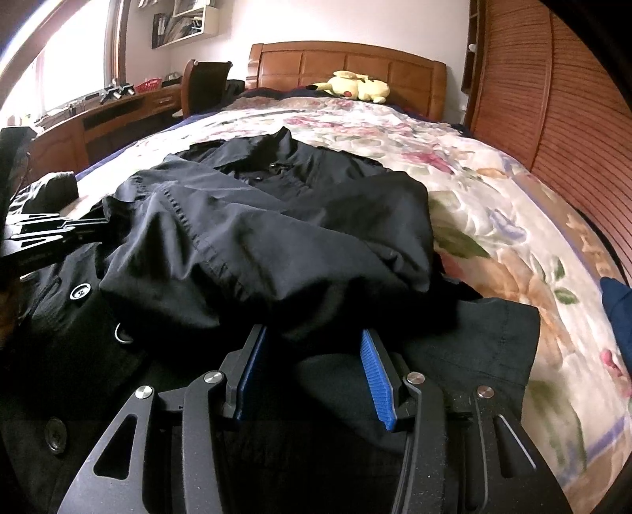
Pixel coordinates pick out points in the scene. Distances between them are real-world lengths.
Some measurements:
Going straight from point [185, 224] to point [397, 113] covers 1427 mm.
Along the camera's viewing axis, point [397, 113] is 1127 mm out.
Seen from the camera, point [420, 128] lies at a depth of 911 mm.
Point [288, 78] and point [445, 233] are 1725 mm apart.
